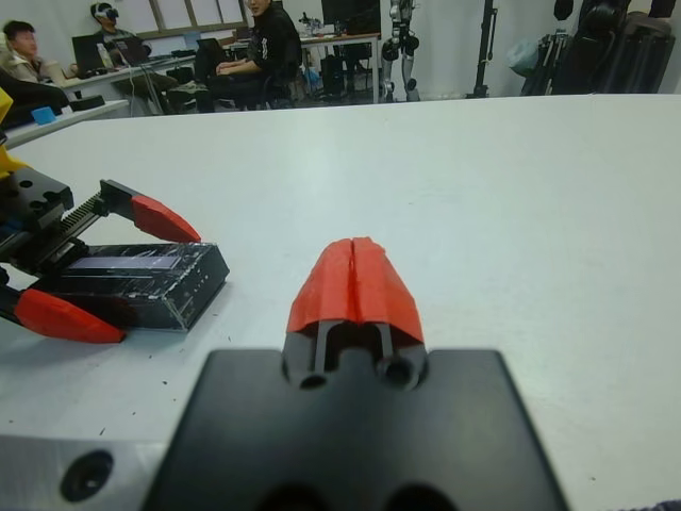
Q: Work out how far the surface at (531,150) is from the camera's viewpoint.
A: 38.5 cm.
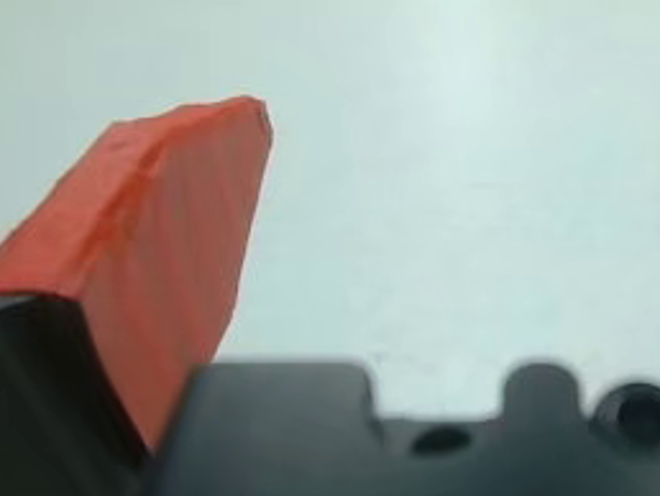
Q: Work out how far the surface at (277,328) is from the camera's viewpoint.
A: 26.5 cm.
